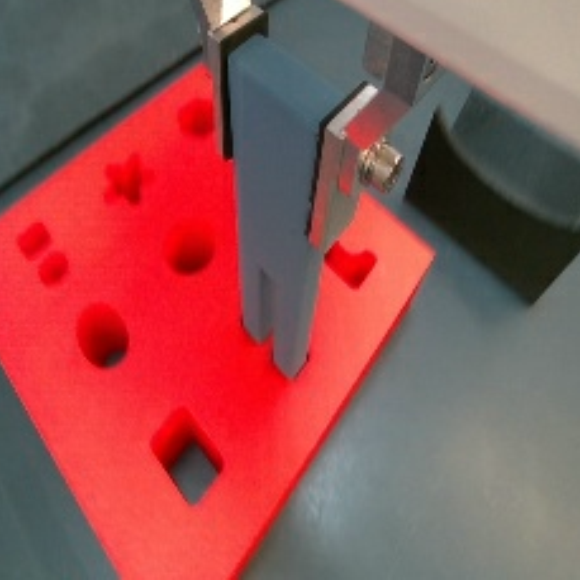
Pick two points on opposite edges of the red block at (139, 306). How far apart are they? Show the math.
True size ≈ 23.3 cm
Endpoints: (11, 208), (317, 442)
Apparent size = √((317 − 11)² + (442 − 208)²) = 385 px
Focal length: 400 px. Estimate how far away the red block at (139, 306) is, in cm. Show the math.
Distance = focal length × true size ÷ apparent size = 400 × 23.3 ÷ 385 = 24.2 cm
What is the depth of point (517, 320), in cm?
29.6
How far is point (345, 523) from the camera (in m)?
0.24
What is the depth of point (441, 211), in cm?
32.4
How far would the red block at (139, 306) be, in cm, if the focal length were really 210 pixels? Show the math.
Distance = focal length × true size ÷ apparent size = 210 × 23.3 ÷ 385 = 12.7 cm
